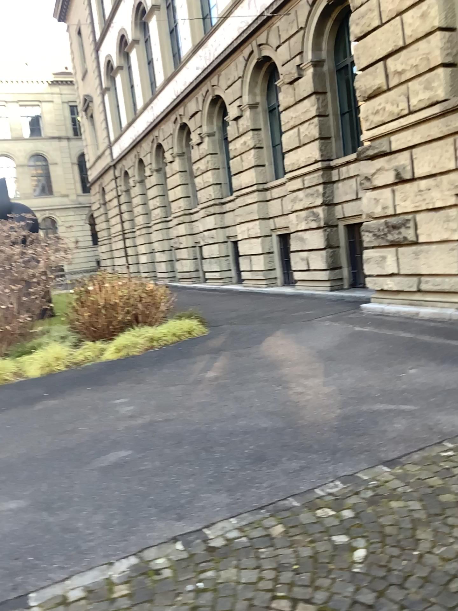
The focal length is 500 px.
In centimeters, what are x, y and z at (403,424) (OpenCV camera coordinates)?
(138, 99, 396)

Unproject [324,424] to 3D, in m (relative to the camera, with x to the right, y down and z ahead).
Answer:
(0.80, 1.05, 4.18)

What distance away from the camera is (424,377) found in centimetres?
499

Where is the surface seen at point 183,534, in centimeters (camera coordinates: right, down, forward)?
(-25, 133, 282)

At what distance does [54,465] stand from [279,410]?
1995 mm

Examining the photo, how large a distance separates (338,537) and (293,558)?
0.94 ft

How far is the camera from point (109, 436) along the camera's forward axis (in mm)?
4590

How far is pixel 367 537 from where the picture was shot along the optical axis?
8.50 ft

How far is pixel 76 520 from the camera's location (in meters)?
3.10

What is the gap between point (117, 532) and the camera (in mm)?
2916

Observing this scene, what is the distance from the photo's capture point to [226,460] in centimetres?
375

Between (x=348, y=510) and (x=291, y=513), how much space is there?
326 mm

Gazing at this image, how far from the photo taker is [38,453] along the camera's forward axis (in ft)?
14.5

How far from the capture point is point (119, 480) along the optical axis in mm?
3650

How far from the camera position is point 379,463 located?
339cm
